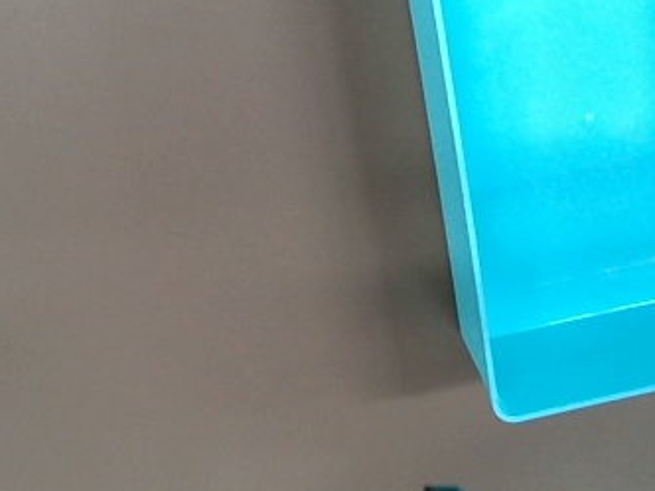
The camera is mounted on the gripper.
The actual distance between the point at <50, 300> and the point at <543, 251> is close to 0.364m.
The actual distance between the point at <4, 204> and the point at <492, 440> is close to 0.413m.
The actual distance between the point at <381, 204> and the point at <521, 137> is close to 0.109m.
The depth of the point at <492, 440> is 0.620m.
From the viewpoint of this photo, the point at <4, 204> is 0.520m away.
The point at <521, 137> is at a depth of 0.553m.
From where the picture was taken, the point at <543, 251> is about 0.579m away.
